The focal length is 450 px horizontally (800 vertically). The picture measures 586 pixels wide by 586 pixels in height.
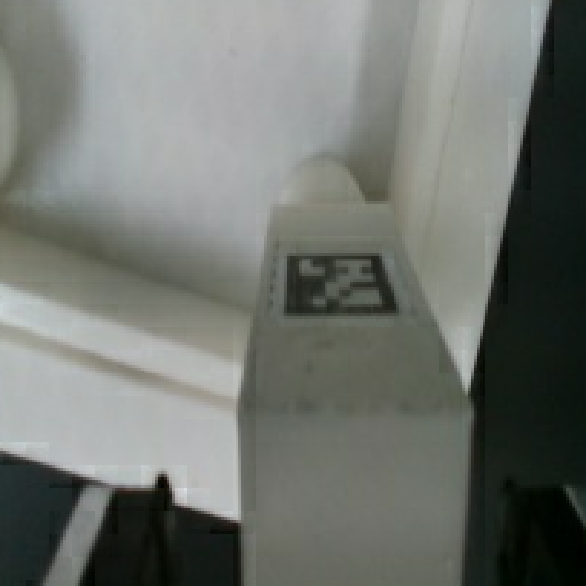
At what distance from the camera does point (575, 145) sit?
5.91 inches

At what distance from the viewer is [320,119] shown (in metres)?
0.146

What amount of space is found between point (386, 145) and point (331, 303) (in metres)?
0.076

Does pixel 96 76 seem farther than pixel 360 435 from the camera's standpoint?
Yes

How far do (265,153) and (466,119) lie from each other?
0.062m

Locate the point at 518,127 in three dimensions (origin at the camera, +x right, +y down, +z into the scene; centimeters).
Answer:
(6.1, -2.5, 12.1)

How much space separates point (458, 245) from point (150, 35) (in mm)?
99

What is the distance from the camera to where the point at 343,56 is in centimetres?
14.2

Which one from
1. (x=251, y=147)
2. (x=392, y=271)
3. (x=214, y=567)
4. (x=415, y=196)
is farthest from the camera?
(x=214, y=567)

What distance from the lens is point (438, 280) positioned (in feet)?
0.424

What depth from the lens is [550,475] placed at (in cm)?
17.4

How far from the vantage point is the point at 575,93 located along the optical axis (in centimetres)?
14.7

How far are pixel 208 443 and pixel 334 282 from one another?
6.7cm

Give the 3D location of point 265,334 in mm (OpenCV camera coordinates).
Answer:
(-4, 4, 74)

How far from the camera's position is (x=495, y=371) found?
165 mm

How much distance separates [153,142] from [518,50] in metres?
0.108

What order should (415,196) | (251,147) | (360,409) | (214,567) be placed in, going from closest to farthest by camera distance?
1. (360,409)
2. (415,196)
3. (251,147)
4. (214,567)

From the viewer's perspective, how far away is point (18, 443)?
0.448 ft

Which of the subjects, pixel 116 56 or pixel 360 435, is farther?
pixel 116 56

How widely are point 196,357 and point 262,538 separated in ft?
0.245

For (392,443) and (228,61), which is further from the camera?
(228,61)

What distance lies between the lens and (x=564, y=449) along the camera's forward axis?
0.171m

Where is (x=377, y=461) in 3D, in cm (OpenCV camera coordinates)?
(1.1, 1.3, 6.1)
